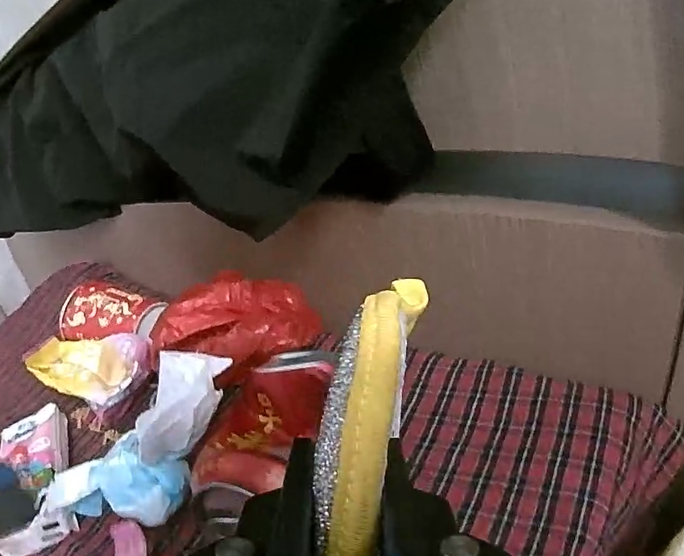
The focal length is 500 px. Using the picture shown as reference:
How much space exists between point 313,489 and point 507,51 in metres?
0.176

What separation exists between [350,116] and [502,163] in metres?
0.071

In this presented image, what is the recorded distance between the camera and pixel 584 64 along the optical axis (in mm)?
164

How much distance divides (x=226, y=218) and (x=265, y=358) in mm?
78

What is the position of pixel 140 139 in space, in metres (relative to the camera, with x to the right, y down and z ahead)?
(-0.112, -0.079, 0.254)

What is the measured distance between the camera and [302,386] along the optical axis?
8.86 inches

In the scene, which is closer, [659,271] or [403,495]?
[403,495]

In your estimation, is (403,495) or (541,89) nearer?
(403,495)

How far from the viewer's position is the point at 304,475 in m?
0.098

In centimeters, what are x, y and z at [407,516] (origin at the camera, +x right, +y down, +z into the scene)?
(1.2, 4.4, 8.5)

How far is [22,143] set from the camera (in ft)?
1.378

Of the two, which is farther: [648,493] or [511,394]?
[511,394]

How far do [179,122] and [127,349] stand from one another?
0.160m

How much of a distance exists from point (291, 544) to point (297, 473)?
0.079 feet

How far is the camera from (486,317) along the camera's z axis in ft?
0.840

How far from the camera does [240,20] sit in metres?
0.204

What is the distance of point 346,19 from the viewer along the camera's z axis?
15.2 cm

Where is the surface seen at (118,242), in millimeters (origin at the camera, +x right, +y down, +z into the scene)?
(-223, -39, 463)

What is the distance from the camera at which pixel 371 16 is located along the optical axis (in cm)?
15.7

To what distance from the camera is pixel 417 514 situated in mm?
86

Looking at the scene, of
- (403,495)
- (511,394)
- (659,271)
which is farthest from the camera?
(511,394)

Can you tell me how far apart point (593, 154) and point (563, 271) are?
60 millimetres

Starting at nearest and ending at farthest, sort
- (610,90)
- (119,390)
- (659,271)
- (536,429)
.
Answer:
(610,90), (659,271), (536,429), (119,390)
